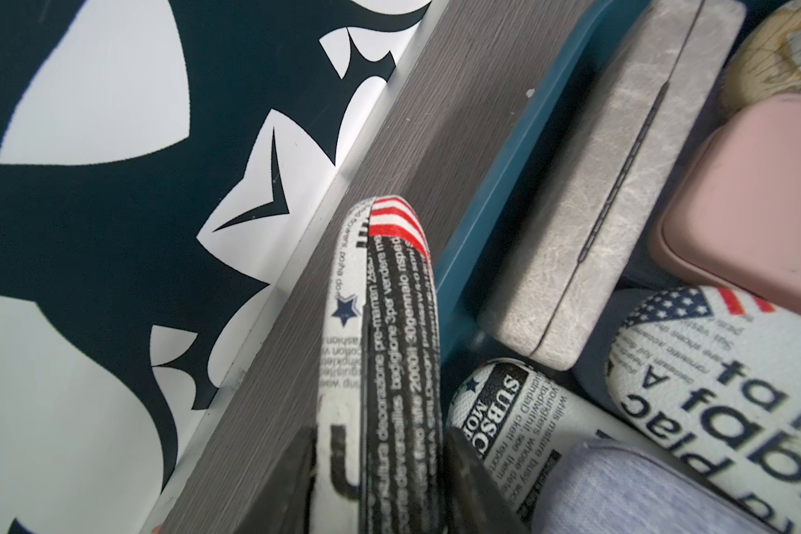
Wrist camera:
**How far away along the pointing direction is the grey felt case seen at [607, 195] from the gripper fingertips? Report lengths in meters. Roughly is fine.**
approximately 0.06 m

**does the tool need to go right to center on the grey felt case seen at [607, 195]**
yes

